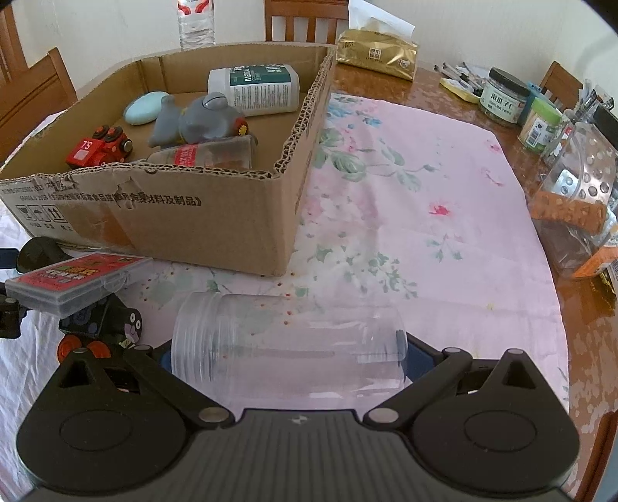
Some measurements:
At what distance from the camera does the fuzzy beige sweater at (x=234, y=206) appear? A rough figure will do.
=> This photo doesn't show any fuzzy beige sweater.
How far away does the spot at (x=120, y=320) sit from the point where this was shot? A rough figure will do.
=> 128 millimetres or so.
What depth would a depth sensor at the camera report for the pink tablecloth at (x=417, y=216)? A rough figure will do.
=> Roughly 201 millimetres.
Depth of the cardboard box at (x=216, y=209) from the viewer? A rough figure will do.
=> Approximately 120 millimetres.
depth check: the spot at (x=171, y=123) beyond the spot at (x=397, y=27)?
=> nope
